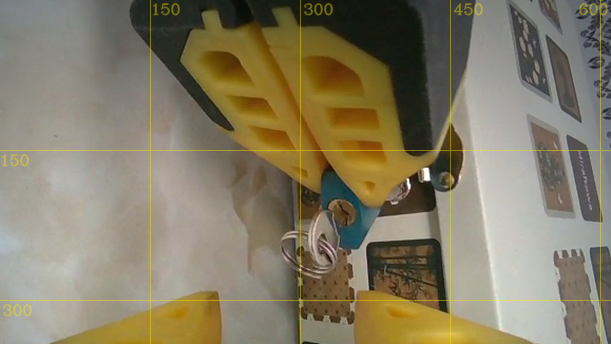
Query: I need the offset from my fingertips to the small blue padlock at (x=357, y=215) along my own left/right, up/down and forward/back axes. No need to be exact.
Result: Right: 0.02 metres; up: 0.01 metres; forward: 0.02 metres.
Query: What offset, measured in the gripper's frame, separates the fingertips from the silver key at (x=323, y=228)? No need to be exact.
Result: Right: 0.01 metres; up: 0.01 metres; forward: 0.02 metres.
